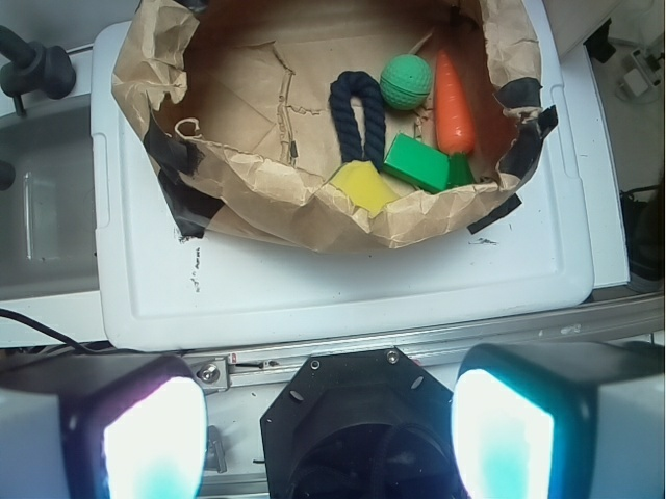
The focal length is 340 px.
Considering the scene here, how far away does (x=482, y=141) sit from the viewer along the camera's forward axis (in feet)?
0.85

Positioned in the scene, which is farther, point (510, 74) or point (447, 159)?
point (447, 159)

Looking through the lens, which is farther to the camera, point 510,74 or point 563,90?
point 563,90

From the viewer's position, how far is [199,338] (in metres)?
0.28

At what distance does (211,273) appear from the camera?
28.5 centimetres

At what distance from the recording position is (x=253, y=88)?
0.29m

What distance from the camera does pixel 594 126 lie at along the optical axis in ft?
0.93

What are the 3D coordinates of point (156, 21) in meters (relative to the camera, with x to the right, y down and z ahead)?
(-0.095, -0.139, 0.192)

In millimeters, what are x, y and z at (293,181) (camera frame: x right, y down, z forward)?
(-11, -36, 168)

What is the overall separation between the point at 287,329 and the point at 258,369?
0.142 ft

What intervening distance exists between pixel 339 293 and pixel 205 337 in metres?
0.12

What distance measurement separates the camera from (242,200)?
0.18 meters

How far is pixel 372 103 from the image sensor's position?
0.919ft

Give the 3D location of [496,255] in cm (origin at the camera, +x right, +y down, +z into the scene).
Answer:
(15.0, 0.1, 28.0)

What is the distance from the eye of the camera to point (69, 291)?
30.4 centimetres

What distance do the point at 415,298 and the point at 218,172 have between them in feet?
0.61

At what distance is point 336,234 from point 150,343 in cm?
20.3

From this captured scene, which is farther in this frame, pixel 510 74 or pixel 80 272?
pixel 80 272

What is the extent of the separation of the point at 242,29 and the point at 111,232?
210mm

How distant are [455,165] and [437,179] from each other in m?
0.02

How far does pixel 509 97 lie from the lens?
187 millimetres
